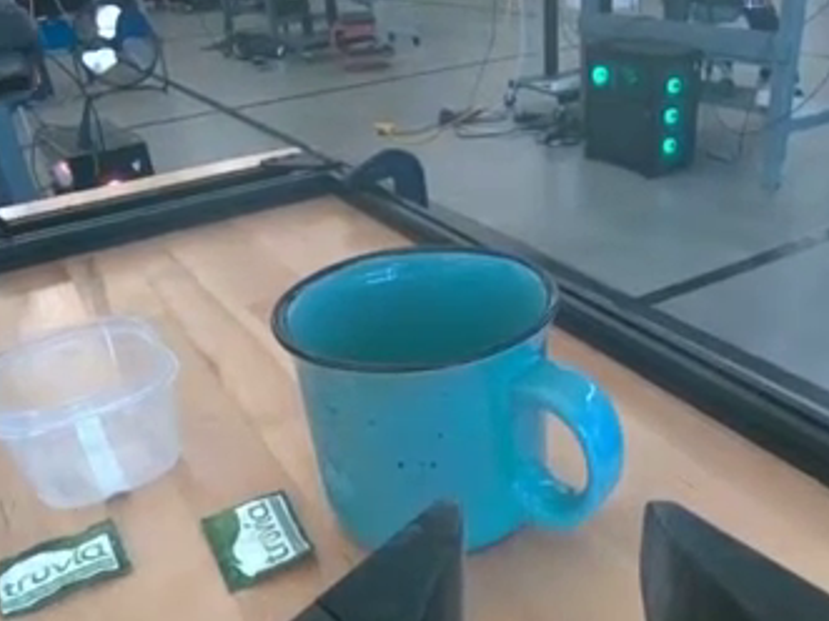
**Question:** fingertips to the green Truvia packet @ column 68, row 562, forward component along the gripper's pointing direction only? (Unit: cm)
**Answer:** Estimated 20.3 centimetres.

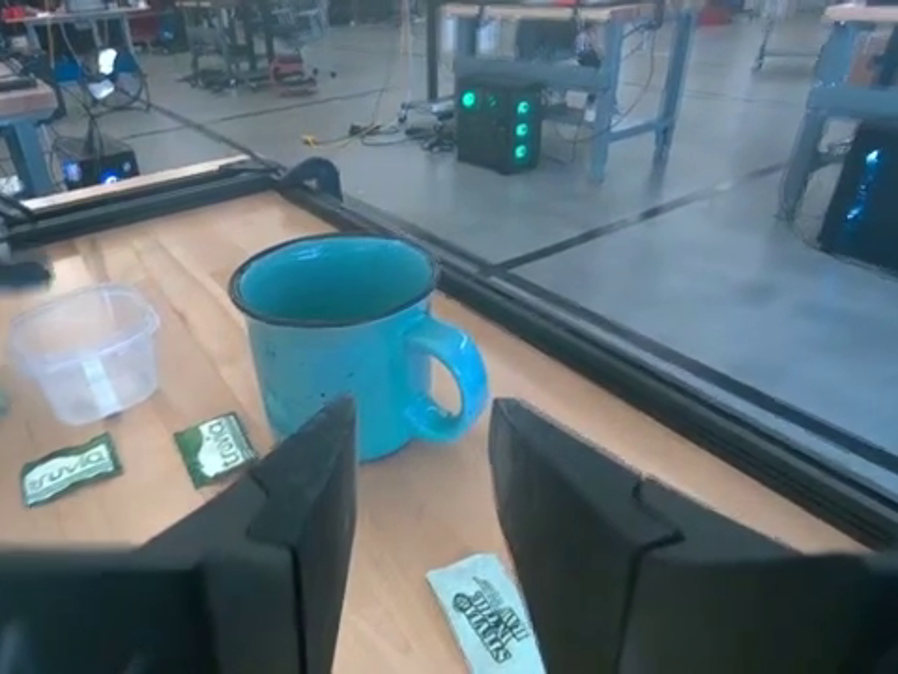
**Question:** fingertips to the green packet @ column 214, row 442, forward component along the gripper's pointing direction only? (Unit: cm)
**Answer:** Estimated 21.5 centimetres.

